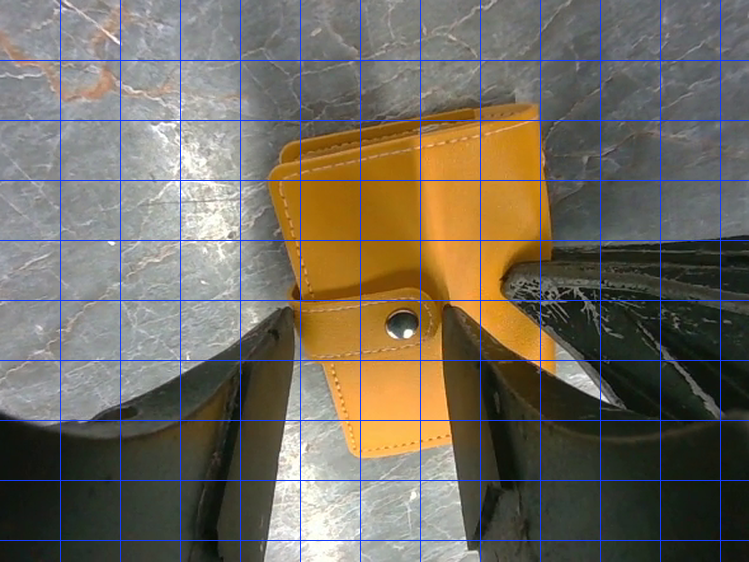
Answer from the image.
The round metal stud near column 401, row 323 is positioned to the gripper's right.
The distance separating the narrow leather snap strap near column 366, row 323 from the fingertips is 4mm.
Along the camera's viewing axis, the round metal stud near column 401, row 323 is 144mm out.
